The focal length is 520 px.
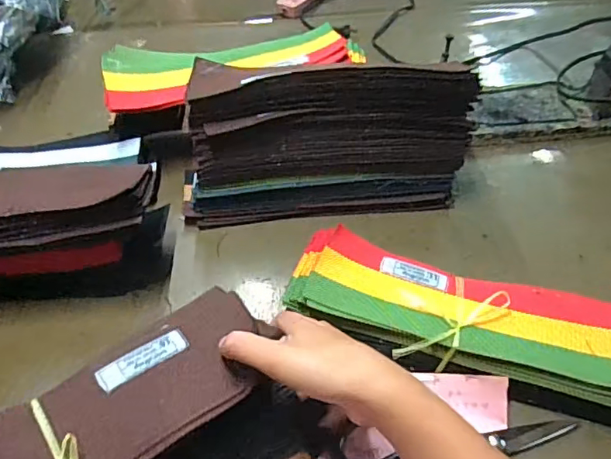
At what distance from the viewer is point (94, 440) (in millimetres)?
337

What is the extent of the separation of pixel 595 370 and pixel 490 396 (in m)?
0.081

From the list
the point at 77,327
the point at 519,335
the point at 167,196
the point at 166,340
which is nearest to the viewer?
the point at 166,340

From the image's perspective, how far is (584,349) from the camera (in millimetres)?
416

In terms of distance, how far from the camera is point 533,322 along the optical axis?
0.432 m

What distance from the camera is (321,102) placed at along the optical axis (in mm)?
522

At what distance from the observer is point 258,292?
0.506 meters

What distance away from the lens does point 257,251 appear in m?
0.547

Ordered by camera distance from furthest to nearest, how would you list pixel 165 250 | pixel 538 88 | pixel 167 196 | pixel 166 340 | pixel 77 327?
pixel 538 88 → pixel 167 196 → pixel 165 250 → pixel 77 327 → pixel 166 340

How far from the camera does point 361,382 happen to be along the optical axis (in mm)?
321

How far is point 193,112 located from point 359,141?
0.171m

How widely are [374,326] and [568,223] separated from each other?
281 millimetres

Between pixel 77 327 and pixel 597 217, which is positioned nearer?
pixel 77 327

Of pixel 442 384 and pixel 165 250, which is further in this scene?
pixel 165 250

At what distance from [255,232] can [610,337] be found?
1.129ft

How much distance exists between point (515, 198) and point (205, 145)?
35.5cm

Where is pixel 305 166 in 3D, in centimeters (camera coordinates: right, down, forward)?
(0.0, -6.7, 55.1)

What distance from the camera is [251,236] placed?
0.564m

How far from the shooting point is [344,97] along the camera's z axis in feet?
1.715

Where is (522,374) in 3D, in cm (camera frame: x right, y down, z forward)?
(17.4, 11.7, 41.8)

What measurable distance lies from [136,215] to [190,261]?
104 millimetres

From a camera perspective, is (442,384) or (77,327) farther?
(77,327)

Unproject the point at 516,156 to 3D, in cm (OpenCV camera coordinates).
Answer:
(26.6, -9.2, 65.4)
